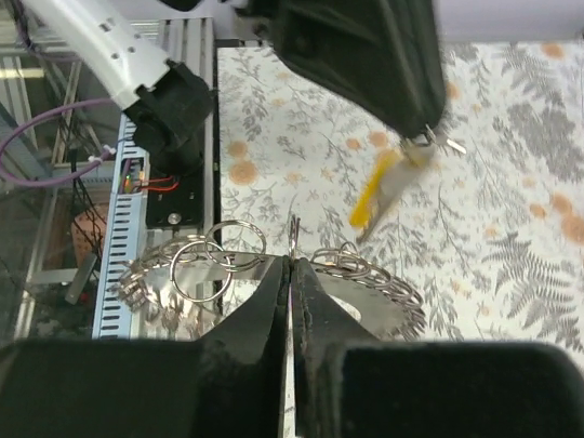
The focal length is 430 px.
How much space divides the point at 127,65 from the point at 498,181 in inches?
19.19

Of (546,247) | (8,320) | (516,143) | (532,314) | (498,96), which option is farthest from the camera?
(498,96)

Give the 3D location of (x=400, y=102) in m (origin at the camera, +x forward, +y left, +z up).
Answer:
(0.138, -0.036, 0.038)

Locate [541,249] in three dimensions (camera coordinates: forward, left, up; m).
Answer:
(0.533, -0.317, -0.039)

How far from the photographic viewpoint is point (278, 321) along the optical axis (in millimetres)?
91

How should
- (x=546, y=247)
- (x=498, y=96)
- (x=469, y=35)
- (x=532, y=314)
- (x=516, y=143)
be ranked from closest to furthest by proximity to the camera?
(x=532, y=314), (x=546, y=247), (x=516, y=143), (x=498, y=96), (x=469, y=35)

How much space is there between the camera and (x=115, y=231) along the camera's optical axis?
0.51m

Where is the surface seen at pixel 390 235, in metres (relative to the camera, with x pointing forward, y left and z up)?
(0.532, -0.124, -0.020)

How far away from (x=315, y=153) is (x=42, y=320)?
15.25 inches

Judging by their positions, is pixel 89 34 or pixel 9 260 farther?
pixel 9 260

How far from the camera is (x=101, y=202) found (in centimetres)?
54.5

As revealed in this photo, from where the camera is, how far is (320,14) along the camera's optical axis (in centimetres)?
16.2

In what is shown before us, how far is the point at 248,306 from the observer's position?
9.8 centimetres

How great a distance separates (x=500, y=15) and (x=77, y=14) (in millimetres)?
710

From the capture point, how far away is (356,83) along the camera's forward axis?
156 mm

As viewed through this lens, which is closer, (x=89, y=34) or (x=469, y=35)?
(x=89, y=34)

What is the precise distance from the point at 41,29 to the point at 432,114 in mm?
761

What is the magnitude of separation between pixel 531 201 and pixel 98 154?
0.59 m

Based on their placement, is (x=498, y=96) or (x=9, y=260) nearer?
(x=9, y=260)

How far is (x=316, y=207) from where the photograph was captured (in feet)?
1.79

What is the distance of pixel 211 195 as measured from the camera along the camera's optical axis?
0.55m

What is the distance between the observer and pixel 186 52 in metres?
0.67

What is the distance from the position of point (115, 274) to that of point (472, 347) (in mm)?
507
